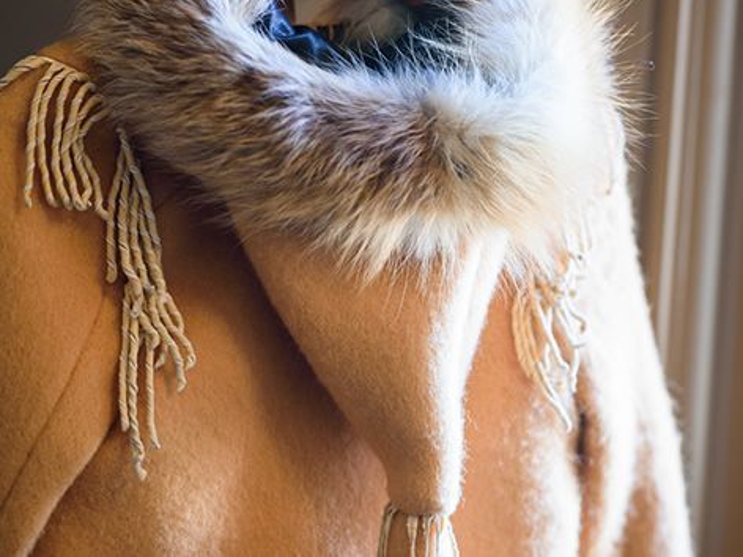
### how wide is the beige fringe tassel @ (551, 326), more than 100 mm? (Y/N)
N

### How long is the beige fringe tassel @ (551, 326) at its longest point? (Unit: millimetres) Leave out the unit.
120

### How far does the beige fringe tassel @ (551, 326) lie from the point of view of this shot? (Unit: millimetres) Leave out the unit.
1007

